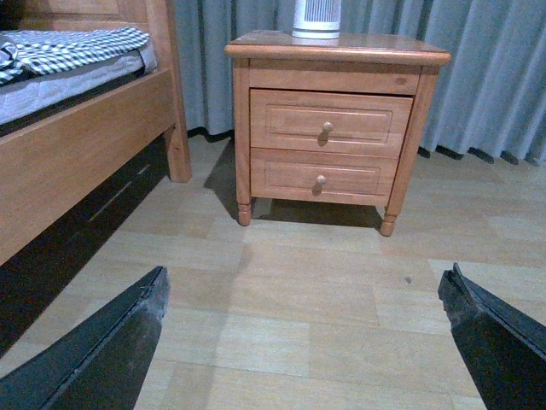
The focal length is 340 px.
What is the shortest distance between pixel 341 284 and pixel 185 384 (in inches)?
15.62

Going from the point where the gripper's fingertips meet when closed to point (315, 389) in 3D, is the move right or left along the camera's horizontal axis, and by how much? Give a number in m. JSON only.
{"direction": "right", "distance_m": 0.063}

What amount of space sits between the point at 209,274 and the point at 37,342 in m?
0.35

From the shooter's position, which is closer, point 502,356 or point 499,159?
point 502,356

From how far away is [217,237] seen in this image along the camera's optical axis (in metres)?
0.93

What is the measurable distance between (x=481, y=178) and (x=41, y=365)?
1463 millimetres

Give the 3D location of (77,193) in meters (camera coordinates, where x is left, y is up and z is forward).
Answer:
(0.349, 0.029, 0.603)

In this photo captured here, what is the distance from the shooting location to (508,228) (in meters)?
0.98

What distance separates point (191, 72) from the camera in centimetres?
123.8

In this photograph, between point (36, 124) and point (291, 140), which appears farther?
point (291, 140)

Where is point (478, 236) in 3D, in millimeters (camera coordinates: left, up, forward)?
(-583, -74, 958)

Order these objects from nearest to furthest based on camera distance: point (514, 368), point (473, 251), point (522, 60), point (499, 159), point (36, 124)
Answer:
point (514, 368) < point (36, 124) < point (473, 251) < point (522, 60) < point (499, 159)

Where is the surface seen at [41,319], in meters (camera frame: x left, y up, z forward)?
(0.453, -0.215, 0.660)

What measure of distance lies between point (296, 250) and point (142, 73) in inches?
23.24

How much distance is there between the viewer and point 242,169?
85.4 cm

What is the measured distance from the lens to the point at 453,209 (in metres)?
1.08

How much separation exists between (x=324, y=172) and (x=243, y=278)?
1.064ft

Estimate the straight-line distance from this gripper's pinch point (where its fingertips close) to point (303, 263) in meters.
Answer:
0.76

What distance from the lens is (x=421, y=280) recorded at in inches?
31.72

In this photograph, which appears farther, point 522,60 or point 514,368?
point 522,60

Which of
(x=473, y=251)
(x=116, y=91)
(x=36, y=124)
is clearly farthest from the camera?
(x=473, y=251)

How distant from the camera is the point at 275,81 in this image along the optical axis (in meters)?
0.74

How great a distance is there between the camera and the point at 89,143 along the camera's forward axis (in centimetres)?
62.1

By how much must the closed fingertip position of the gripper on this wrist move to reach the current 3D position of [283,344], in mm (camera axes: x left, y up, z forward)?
(-12, -234, 543)

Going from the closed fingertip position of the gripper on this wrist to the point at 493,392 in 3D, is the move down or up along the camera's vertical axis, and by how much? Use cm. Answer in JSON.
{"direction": "down", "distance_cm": 2.1}

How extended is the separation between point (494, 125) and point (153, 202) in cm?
126.5

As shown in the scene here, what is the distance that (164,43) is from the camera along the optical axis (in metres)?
0.88
